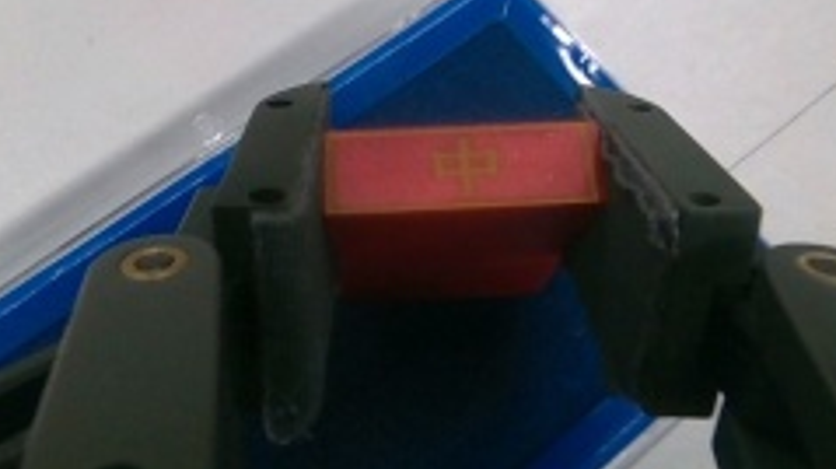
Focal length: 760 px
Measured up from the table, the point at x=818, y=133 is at zero centimetres.
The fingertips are four centimetres off the table.
